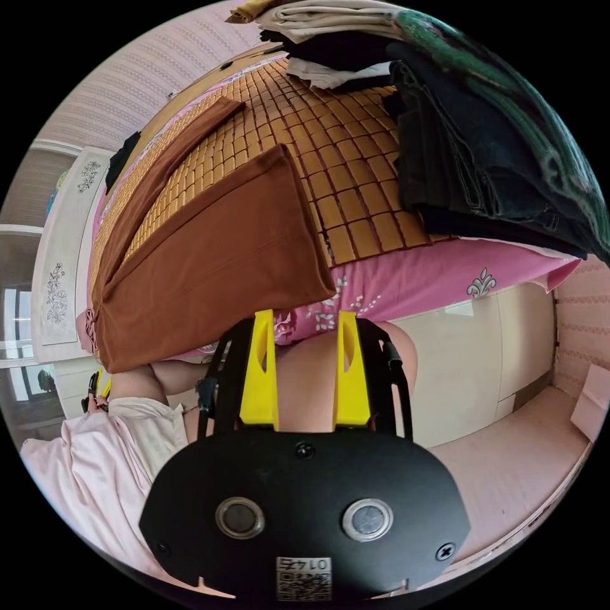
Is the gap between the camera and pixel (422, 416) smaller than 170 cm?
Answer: yes
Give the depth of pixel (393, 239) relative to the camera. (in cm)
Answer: 16.7 cm
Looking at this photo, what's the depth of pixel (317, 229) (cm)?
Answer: 19.6 cm
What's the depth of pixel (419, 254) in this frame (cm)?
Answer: 16.3 cm
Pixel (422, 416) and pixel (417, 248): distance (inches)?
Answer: 38.4 in
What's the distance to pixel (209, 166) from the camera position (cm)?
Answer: 25.7 cm
